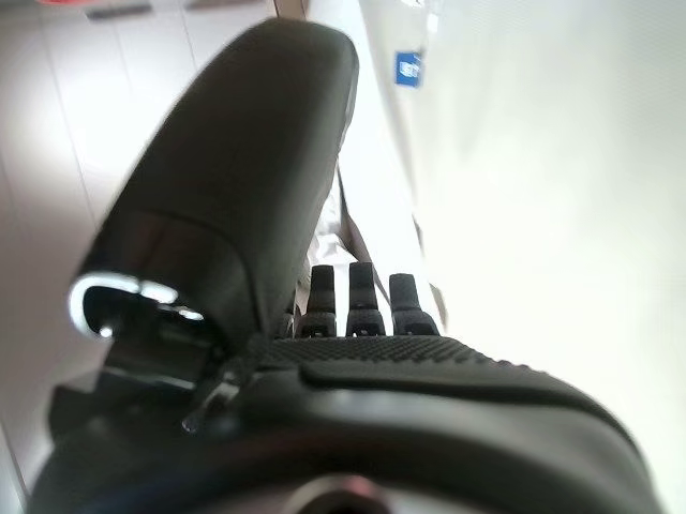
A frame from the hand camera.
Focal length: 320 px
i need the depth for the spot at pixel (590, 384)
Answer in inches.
13.6 in

